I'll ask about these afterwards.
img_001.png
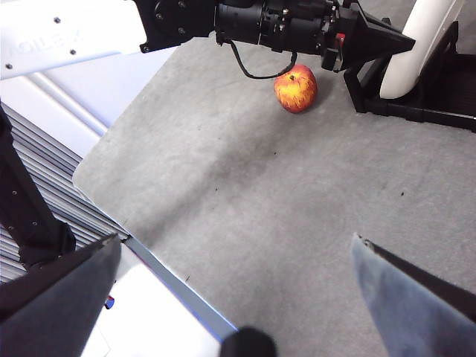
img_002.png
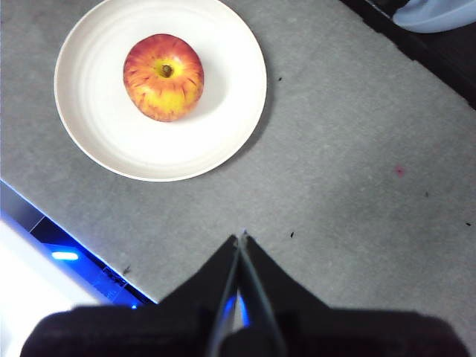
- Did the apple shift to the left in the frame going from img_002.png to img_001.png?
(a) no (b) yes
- a
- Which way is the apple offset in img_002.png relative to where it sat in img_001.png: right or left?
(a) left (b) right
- a
